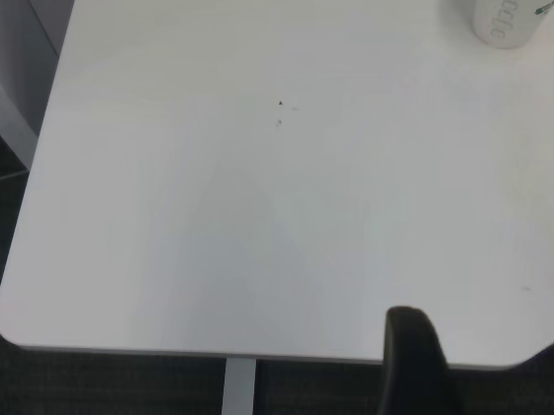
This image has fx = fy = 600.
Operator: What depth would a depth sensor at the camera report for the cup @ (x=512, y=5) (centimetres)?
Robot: ~54.6 cm
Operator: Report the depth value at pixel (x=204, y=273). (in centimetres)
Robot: ~51.1 cm
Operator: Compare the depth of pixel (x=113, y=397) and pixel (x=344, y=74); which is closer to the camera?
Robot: Pixel (x=344, y=74)
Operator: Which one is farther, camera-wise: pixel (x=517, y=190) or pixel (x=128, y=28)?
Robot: Pixel (x=128, y=28)
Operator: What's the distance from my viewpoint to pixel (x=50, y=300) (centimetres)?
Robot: ~50.7 cm
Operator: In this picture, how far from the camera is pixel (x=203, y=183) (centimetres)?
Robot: ~54.7 cm
